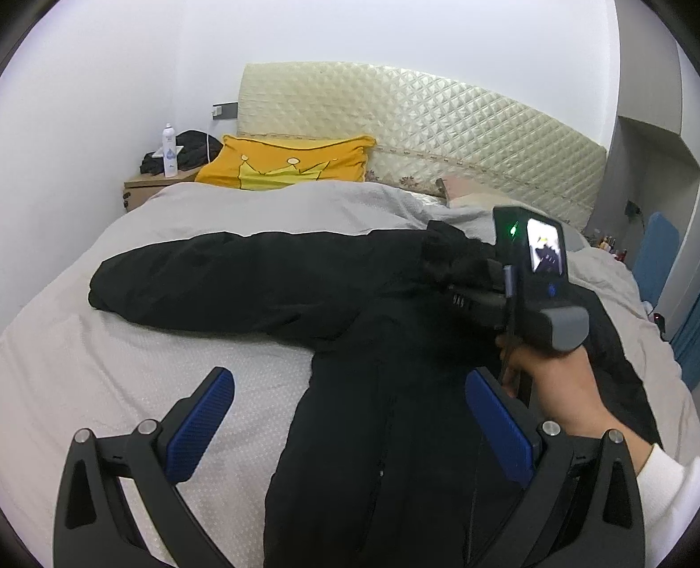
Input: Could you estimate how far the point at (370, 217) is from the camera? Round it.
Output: 21 inches
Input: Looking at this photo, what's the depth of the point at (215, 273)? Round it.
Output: 12 inches
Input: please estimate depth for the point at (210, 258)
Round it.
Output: 12 inches
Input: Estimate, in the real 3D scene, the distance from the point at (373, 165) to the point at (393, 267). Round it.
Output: 28 inches
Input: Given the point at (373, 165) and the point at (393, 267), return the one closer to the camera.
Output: The point at (393, 267)
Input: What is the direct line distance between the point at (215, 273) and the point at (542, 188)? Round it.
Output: 47 inches
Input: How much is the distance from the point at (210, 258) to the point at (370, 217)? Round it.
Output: 13 inches
